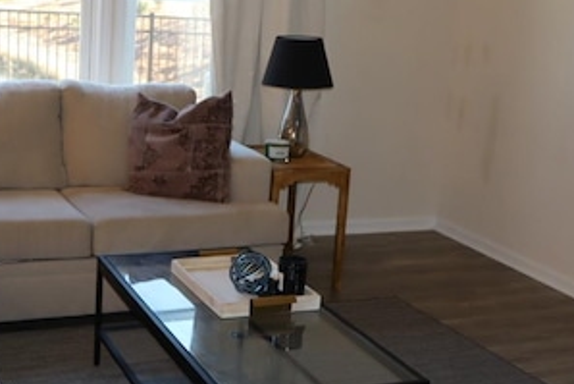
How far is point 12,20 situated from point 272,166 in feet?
4.94

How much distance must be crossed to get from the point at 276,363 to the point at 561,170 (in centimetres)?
268

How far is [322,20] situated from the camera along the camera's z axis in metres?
5.27

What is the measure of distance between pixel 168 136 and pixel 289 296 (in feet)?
4.59

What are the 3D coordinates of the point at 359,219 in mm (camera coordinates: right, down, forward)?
(419, 155, 5742)

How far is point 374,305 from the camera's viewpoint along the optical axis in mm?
4527

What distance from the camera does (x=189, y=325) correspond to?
298 centimetres

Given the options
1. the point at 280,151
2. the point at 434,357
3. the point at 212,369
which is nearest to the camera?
the point at 212,369

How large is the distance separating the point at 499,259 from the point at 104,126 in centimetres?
230

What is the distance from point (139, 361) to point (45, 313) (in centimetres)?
50

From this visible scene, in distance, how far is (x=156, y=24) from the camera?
5121 millimetres

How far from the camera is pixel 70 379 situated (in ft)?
11.6

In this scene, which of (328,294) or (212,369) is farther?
(328,294)

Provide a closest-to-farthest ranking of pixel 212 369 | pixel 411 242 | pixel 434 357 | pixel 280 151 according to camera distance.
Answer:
pixel 212 369
pixel 434 357
pixel 280 151
pixel 411 242

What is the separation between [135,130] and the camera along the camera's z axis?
14.5 ft

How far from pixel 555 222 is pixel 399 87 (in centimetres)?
122

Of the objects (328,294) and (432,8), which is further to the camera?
(432,8)

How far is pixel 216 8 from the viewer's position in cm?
502

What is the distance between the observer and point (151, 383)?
11.4 ft

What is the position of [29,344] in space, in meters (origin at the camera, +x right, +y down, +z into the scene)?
(-0.99, 0.59, 3.82)

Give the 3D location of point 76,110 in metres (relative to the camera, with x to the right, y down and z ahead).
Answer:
(-0.95, -0.37, 4.46)

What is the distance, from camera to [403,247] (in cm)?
551

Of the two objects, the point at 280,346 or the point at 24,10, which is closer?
the point at 280,346
